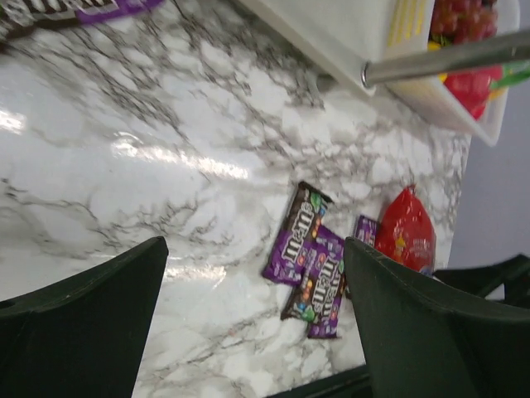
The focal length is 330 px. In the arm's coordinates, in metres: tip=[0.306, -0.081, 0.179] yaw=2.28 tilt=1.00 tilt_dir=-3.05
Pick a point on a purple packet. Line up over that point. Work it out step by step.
Purple packet: pixel (296, 235)
Spot straight below the gripper: (129, 208)
Offset right in the picture ≈ 0.188 m
Offset up in the picture ≈ -0.049 m
Picture right, in the arm's axes = (cos(yaw), sin(yaw)) = (cos(2.28), sin(2.28)) = (-0.651, 0.759)
Picture up, in the arm's axes = (-sin(yaw), cos(yaw)) = (-0.759, -0.651)
Move = offset right × picture right + offset up × picture up = 0.188 × (-0.651, 0.759) + (-0.049) × (-0.759, -0.651) = (-0.085, 0.175) m
New position = tip + move = (0.306, -0.081) + (-0.085, 0.175) = (0.221, 0.094) m
Distance to move = √((-0.085)² + 0.175²) = 0.195 m
Lined up to begin with (within 0.02 m)? 0.195 ≥ 0.02, so no
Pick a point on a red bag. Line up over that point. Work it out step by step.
Red bag: pixel (406, 236)
Spot straight below the gripper: (129, 208)
Offset right in the picture ≈ 0.400 m
Offset up in the picture ≈ -0.078 m
Picture right, in the arm's axes = (cos(yaw), sin(yaw)) = (cos(2.28), sin(2.28)) = (-0.651, 0.759)
Picture up, in the arm's axes = (-sin(yaw), cos(yaw)) = (-0.759, -0.651)
Move = offset right × picture right + offset up × picture up = 0.400 × (-0.651, 0.759) + (-0.078) × (-0.759, -0.651) = (-0.201, 0.354) m
New position = tip + move = (0.306, -0.081) + (-0.201, 0.354) = (0.105, 0.273) m
Distance to move = √((-0.201)² + 0.354²) = 0.407 m
Lined up to begin with (within 0.02 m)? 0.407 ≥ 0.02, so no
